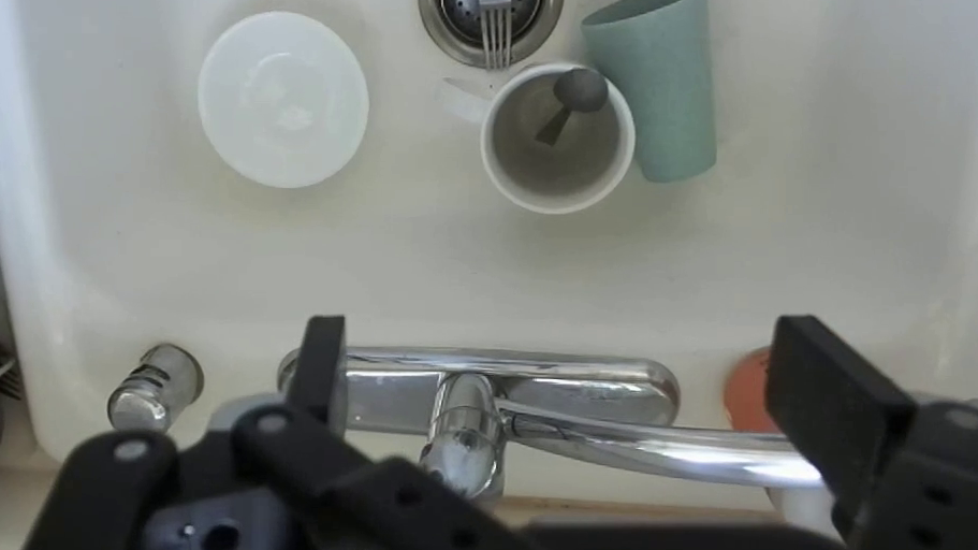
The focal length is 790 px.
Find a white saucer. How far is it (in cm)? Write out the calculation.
Pixel: (281, 80)
Edges: (283, 12), (283, 187)
Span in the image = 187 - 12 = 175 px
Real span ~ 13.8 cm
Distance from the camera = focal length * real span / span in the image = 790 * 13.8 / 175 = 62.3 cm
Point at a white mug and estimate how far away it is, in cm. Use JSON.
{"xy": [563, 176], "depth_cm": 57.4}
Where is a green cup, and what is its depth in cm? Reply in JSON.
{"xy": [648, 31], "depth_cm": 53.6}
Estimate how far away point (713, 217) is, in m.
0.64
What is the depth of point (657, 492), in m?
0.54
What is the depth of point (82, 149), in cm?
54.0
